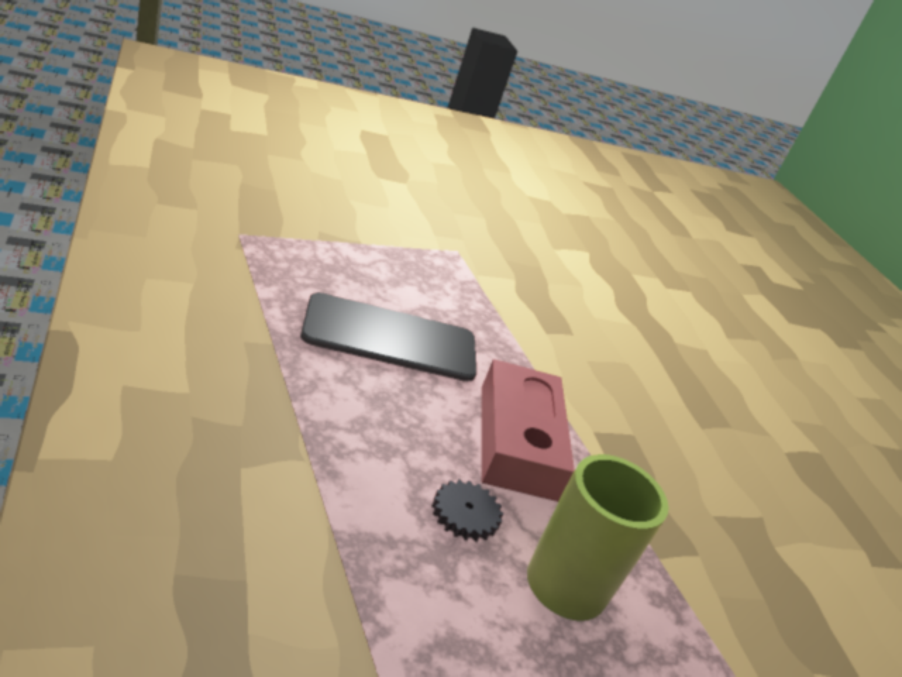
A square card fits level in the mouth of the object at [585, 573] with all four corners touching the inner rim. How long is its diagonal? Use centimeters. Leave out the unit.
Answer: 5.2
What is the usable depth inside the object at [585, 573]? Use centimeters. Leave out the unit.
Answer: 8.8
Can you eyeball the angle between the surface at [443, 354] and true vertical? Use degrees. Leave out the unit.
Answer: 90
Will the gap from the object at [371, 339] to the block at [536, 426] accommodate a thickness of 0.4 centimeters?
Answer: Yes
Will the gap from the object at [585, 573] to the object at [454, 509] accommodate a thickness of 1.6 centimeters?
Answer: Yes
